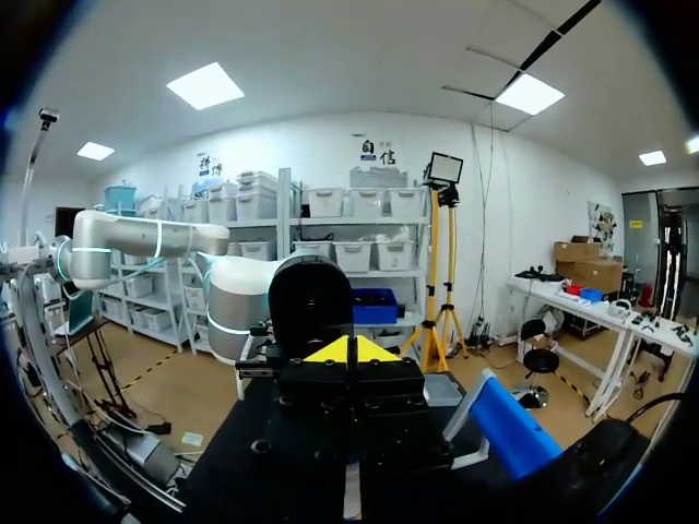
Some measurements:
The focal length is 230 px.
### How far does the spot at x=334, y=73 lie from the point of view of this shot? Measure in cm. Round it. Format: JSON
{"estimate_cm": 153}

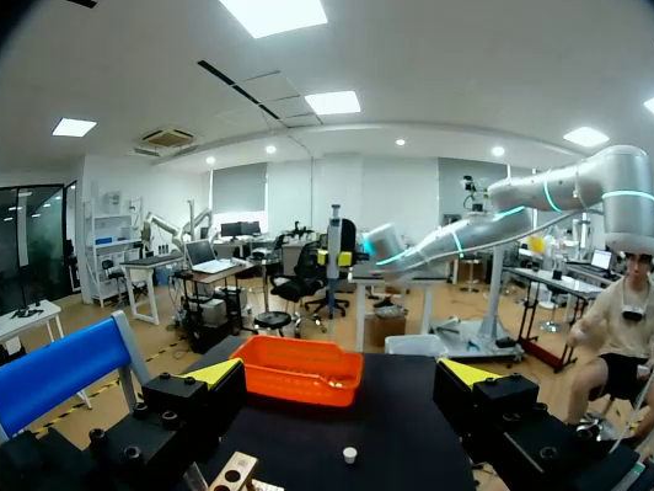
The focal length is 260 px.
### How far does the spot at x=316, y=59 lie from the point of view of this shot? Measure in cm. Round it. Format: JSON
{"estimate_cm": 193}

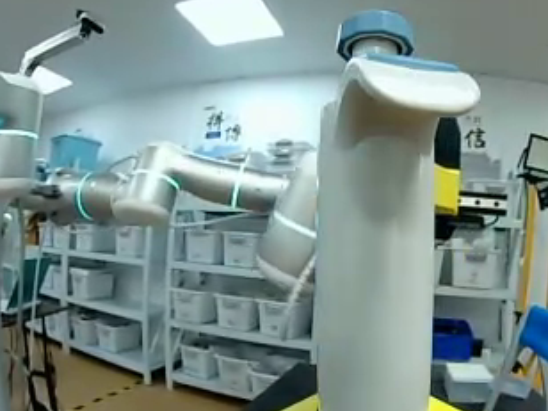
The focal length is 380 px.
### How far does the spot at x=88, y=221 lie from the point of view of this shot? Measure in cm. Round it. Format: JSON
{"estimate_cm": 92}

